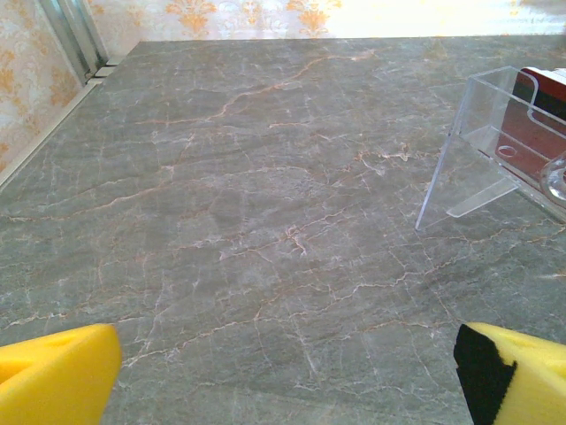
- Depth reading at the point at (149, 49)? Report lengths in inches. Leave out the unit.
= 16.6
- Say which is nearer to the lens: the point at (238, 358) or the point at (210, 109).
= point at (238, 358)
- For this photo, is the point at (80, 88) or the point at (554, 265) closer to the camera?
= point at (554, 265)
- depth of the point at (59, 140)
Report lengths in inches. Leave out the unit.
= 11.8
